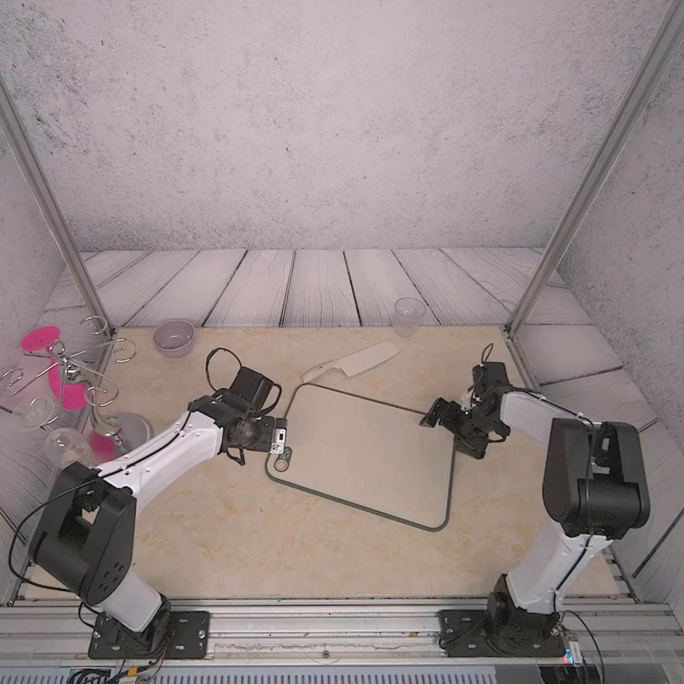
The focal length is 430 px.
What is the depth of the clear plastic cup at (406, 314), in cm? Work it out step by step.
Opposite edges: (399, 334), (414, 295)
Real size ≈ 11.4 cm
Apparent size = sqrt((414 - 399)^2 + (334 - 295)^2) = 42 px
Distance from the camera = focal length * real size / apparent size = 430 * 11.4 / 42 = 116.7 cm
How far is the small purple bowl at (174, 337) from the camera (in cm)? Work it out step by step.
Opposite edges: (153, 337), (195, 337)
Real size ≈ 11.4 cm
Apparent size = 195 - 153 = 42 px
Distance from the camera = focal length * real size / apparent size = 430 * 11.4 / 42 = 116.7 cm
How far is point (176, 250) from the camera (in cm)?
108.7
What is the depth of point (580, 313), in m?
0.989
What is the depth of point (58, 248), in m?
1.034
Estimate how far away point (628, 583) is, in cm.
84.4
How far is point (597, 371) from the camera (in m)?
0.951
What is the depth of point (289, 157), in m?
0.914
